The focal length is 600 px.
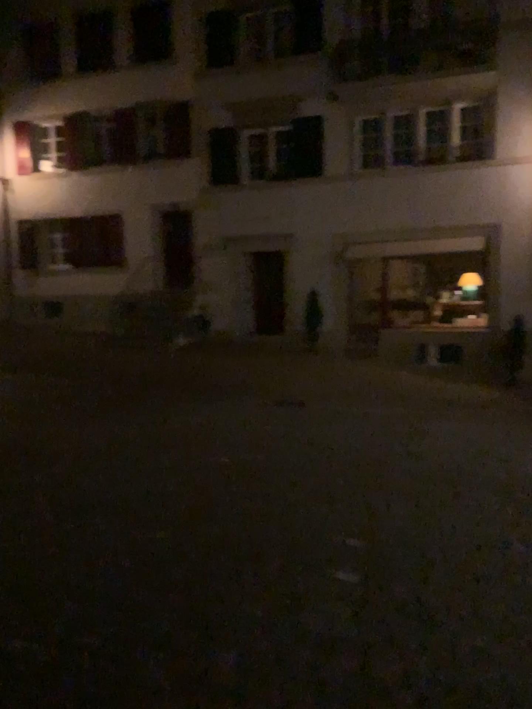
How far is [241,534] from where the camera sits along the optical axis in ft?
12.6

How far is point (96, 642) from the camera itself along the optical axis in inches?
103

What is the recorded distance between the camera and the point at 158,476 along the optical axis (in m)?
4.81

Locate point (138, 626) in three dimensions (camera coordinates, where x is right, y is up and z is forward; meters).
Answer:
(-0.58, -1.28, 2.74)

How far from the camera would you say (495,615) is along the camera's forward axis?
119 inches

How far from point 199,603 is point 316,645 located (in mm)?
627

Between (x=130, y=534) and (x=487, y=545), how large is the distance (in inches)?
89.9

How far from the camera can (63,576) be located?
3.17 meters

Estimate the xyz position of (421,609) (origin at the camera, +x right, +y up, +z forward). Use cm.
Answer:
(79, -133, 303)

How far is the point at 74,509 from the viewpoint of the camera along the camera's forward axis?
4035 millimetres

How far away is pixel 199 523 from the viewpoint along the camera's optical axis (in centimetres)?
397

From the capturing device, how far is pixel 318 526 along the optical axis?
4031 mm

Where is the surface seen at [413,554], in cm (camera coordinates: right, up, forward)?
(91, -127, 367)

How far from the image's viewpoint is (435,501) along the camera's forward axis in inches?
181
